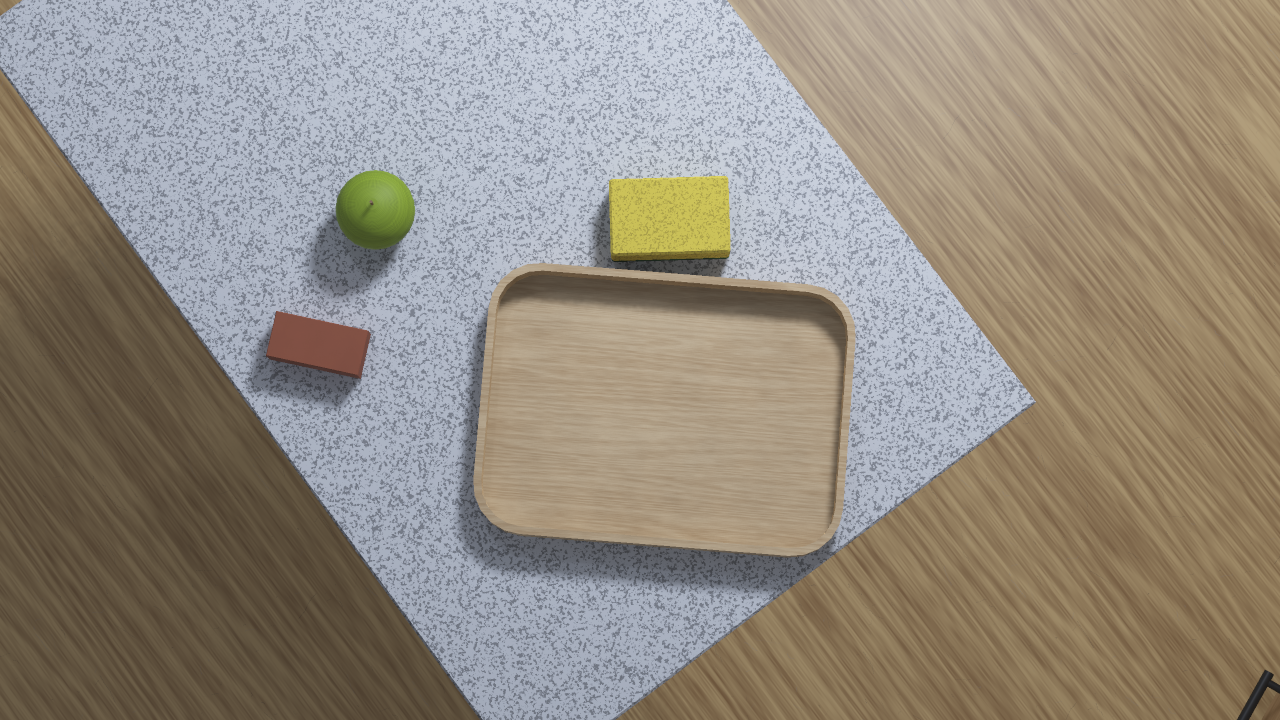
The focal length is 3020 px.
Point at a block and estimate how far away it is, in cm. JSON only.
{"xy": [318, 344], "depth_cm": 248.3}
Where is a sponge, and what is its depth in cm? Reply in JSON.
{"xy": [669, 218], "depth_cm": 248.4}
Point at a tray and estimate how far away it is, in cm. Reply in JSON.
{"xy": [665, 410], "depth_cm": 249.9}
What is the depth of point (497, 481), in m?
2.493
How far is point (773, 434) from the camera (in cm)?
249.7
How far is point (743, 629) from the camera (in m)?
3.210
